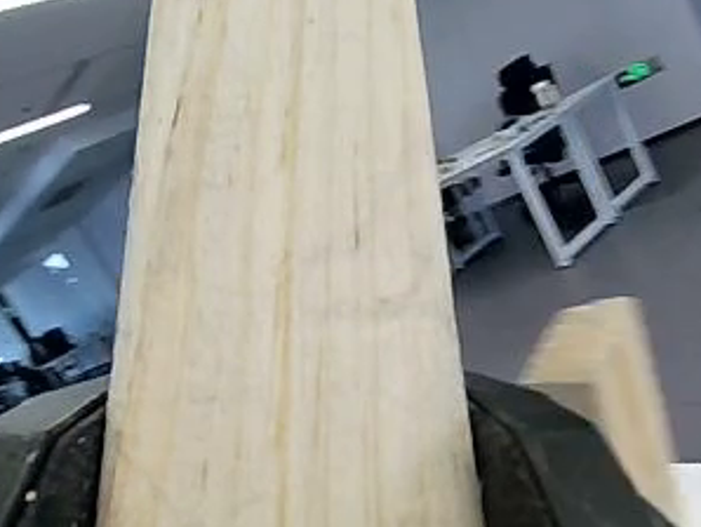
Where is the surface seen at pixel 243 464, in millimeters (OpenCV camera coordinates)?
(-11, 21, 72)

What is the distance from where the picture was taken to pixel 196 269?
0.281 feet

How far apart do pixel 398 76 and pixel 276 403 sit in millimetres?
51

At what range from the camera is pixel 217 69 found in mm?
101

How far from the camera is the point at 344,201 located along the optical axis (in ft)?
0.30

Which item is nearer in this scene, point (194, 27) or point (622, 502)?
point (622, 502)

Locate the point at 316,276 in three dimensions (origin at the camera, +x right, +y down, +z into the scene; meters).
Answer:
(-0.004, 0.002, 0.086)

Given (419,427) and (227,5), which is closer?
(419,427)

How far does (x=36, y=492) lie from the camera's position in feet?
0.20

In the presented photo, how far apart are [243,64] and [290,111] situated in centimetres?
1.0

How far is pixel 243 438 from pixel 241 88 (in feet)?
0.16

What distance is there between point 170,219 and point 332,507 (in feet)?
0.14

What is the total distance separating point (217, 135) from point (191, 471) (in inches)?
1.78

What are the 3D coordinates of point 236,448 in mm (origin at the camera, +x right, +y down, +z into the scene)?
(-12, 20, 73)

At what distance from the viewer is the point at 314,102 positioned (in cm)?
9.9

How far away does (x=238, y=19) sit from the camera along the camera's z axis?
4.16 inches

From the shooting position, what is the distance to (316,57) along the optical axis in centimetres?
10.3

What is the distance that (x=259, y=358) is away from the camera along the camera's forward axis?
7.9cm

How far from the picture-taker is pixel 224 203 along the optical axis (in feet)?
0.30
